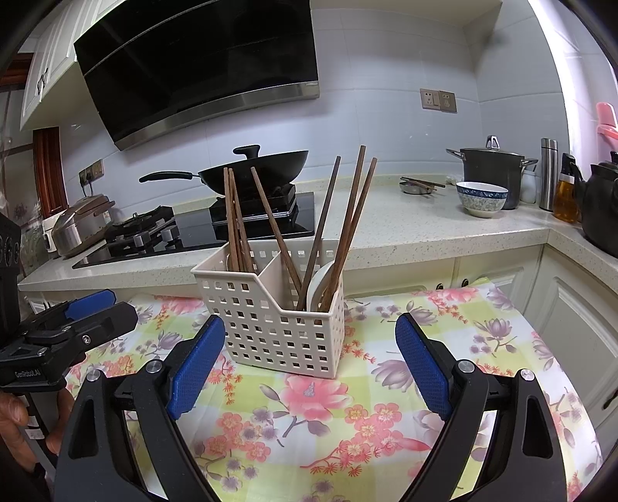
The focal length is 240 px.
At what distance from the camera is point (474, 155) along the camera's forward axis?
47.6 cm

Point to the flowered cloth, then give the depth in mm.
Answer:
[347, 416], 206 mm

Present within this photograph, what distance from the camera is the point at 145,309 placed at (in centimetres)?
43.5

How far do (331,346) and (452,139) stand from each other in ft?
3.32

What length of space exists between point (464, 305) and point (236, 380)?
36.6cm

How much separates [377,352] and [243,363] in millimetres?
177

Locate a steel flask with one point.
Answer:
[548,173]

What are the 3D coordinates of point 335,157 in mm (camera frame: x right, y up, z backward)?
(95, 379, -868)

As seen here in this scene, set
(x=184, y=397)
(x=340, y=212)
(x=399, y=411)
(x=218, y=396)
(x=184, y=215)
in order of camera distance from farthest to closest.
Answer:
(x=184, y=215) > (x=340, y=212) > (x=218, y=396) > (x=399, y=411) > (x=184, y=397)

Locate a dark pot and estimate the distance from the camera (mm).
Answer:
(491,173), 457 mm

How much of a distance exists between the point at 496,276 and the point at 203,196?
1064 mm

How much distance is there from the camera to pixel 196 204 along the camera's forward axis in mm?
921

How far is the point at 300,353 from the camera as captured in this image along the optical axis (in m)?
0.24

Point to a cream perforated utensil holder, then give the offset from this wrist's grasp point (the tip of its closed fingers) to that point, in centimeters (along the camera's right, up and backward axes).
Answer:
(278, 328), offset (-3.3, -3.8, -10.4)

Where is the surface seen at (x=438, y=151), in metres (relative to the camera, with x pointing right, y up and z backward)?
(0.541, 0.436, -0.835)

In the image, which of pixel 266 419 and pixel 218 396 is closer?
pixel 266 419

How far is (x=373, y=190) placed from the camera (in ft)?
2.66

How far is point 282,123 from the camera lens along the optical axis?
0.81 m

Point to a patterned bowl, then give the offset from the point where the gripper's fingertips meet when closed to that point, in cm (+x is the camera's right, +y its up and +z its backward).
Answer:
[481,197], offset (35.5, 15.8, -26.5)

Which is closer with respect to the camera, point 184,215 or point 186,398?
point 186,398

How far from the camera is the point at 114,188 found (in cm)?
89.5

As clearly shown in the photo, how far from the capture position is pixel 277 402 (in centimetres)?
23.2

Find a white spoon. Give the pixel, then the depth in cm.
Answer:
(320, 284), 24.5 cm
